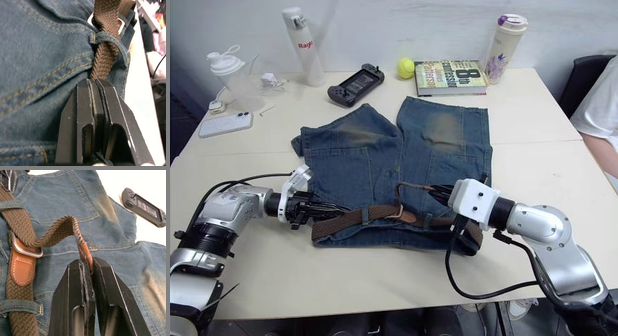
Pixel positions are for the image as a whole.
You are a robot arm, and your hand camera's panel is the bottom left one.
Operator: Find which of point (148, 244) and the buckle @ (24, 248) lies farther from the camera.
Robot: point (148, 244)
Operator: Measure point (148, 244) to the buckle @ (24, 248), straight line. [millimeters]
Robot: 337 millimeters
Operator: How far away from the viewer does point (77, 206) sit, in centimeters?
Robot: 31.9 centimeters
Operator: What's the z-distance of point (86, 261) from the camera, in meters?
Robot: 0.086 meters
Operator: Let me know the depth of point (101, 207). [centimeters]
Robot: 35.0 centimeters
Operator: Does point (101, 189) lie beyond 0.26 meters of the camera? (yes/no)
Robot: yes
